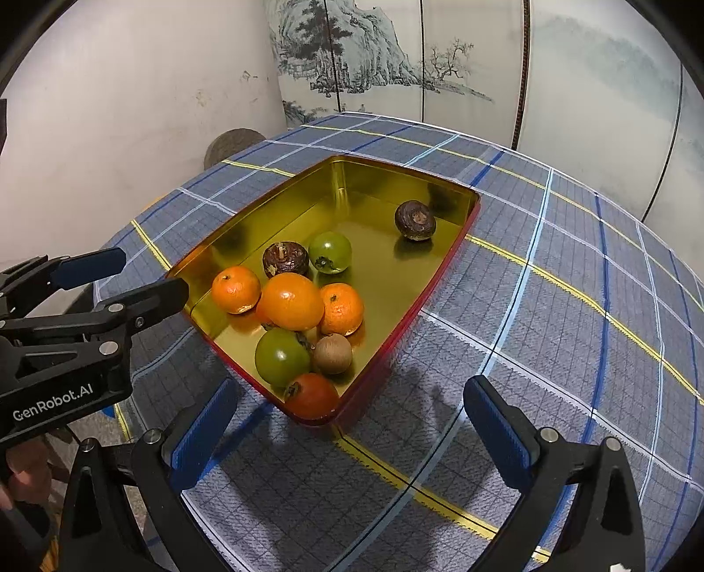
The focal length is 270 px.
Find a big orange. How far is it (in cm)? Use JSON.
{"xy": [291, 302], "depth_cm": 15.2}
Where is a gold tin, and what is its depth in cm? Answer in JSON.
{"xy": [246, 229], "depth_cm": 23.8}
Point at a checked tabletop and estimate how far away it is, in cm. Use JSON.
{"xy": [572, 273], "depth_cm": 21.1}
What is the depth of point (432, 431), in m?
0.147
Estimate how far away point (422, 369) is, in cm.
17.3
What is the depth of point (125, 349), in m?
0.070
